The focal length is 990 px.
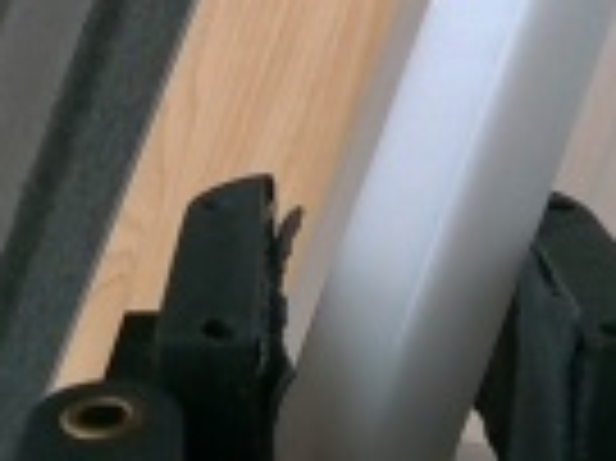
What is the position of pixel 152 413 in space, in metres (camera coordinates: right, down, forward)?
(-0.012, 0.014, 0.075)

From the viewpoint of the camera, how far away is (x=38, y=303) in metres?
1.396

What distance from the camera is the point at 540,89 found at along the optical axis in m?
0.090

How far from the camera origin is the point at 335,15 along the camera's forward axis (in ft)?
1.403

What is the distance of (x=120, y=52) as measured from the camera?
1.407 metres

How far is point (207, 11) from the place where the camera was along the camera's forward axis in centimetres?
47.4

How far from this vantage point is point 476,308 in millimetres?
92

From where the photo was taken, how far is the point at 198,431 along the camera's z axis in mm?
81

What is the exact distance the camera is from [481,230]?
0.090 metres

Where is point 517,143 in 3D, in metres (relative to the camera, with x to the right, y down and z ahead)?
(0.019, -0.008, 0.090)

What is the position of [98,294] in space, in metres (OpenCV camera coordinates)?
(-0.101, 0.030, 0.475)

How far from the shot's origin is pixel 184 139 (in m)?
0.464
